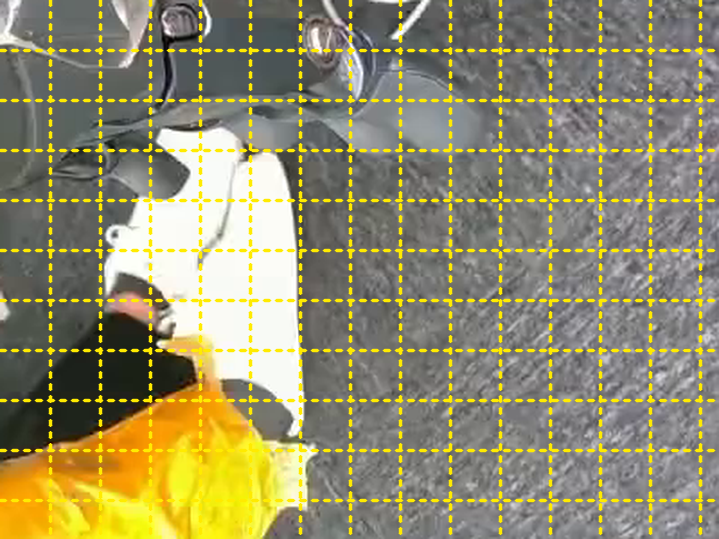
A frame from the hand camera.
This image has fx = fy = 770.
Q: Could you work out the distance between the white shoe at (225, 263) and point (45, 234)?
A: 38.8 centimeters
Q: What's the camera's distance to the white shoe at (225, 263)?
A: 71.3 centimeters
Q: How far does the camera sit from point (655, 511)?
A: 59.0 centimeters
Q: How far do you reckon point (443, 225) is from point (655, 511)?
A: 28.9 centimeters
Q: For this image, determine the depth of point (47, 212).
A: 97.3 centimeters
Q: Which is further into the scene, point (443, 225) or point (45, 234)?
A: Point (45, 234)
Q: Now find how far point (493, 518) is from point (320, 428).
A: 18.7 centimeters
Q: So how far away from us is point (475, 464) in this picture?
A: 66.5 centimeters
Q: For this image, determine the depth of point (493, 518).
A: 65.3 centimeters
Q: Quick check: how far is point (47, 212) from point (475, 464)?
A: 63.7 centimeters
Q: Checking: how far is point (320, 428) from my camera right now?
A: 74.6 centimeters
